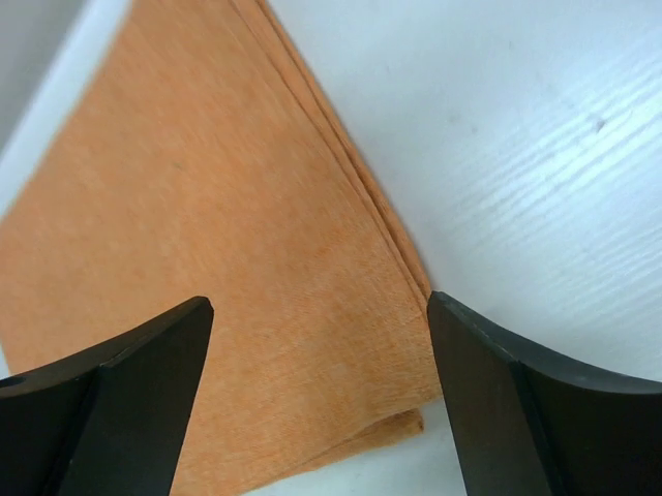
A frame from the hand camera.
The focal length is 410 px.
What's the 3D distance pixel (543, 14) to pixel (348, 271)? I need it in inches. Return JSON. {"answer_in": 6.2}
What's the 3D distance pixel (518, 159) to pixel (542, 448)? I need it in inches. Return JSON. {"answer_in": 6.3}
What's the 3D distance pixel (400, 36) to pixel (457, 187)? I need it in inches. Return JSON. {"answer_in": 3.7}
Estimate the camera's range to pixel (348, 271). I need it in inches. Return JSON. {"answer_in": 8.9}
Along the optical axis, what's the offset from pixel (542, 448) to pixel (400, 36)? I need it in inches. Return JSON. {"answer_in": 6.3}
Please tell me the depth of pixel (543, 14) as seen from the camera. I need it in inches. Return JSON. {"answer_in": 7.6}
how about pixel (491, 210), is it farther than 10 inches from the camera
Return JSON. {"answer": false}
What's the distance from my viewpoint to pixel (518, 159)? I need it in inches. Return JSON. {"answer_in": 7.8}
